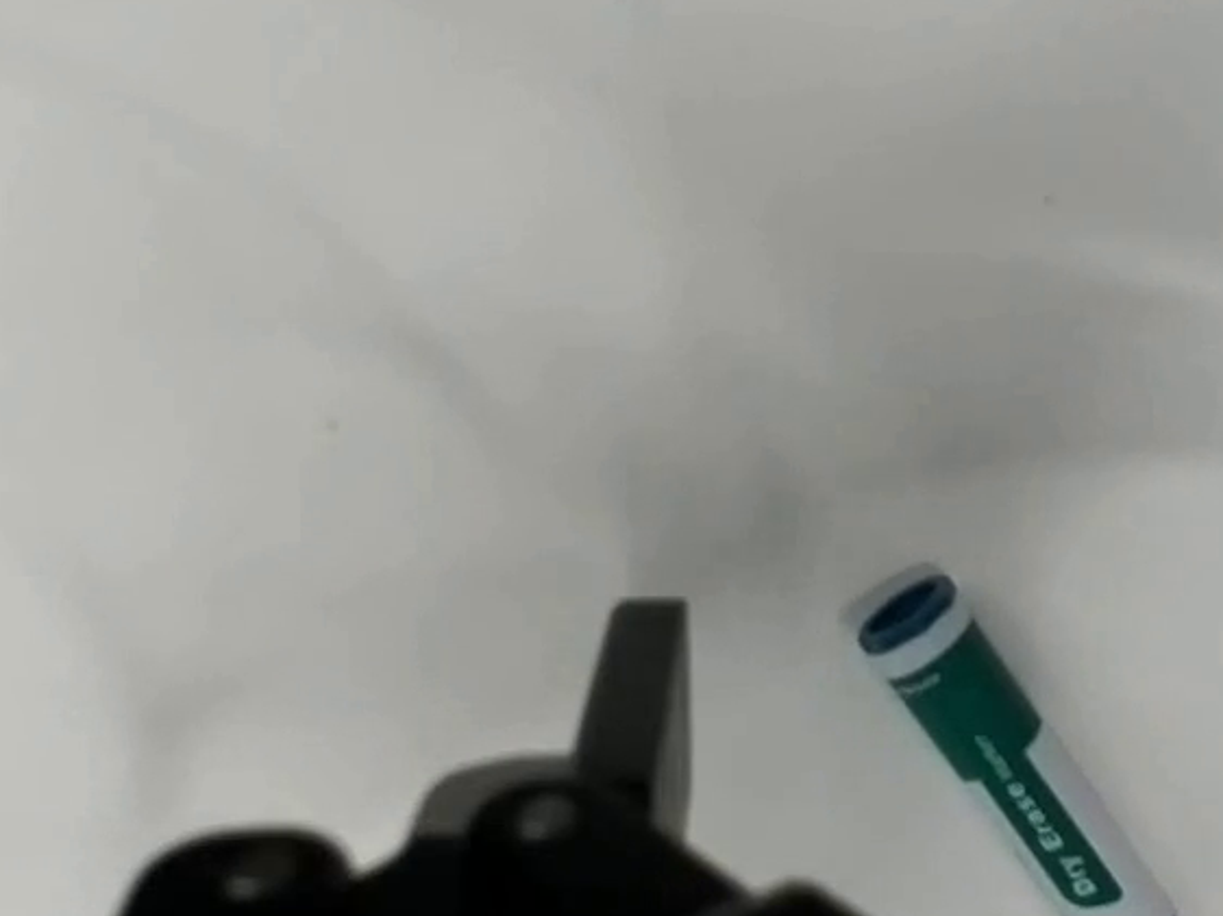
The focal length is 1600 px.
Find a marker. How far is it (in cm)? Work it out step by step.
Pixel: (1021, 777)
Edge pixels: (994, 826), (1081, 768)
Size in pixels = sqrt((1081 - 994)**2 + (826 - 768)**2) = 105 px
Real size ~ 2.0 cm
Depth = focal length * real size / size in pixels = 1600 * 2.0 / 105 = 30.5 cm
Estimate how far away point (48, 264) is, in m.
0.28
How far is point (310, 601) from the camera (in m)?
0.30
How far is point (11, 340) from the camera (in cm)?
28.8
